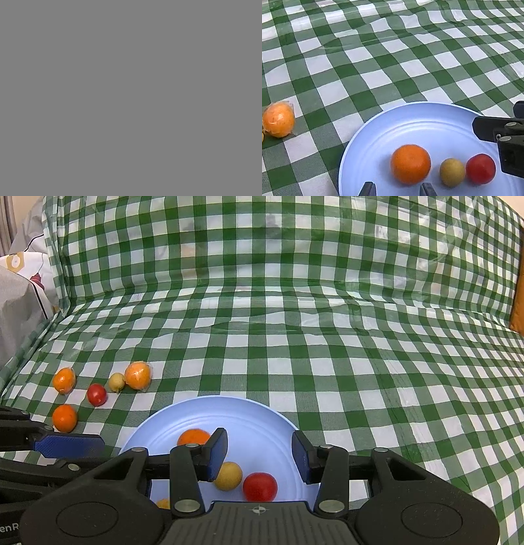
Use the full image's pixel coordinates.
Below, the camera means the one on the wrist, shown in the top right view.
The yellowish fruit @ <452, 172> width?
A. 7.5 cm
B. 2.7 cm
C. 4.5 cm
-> B
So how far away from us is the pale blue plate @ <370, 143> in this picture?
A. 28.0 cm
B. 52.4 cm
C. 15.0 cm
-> A
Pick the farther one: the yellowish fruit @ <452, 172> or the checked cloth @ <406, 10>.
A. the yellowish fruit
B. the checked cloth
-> B
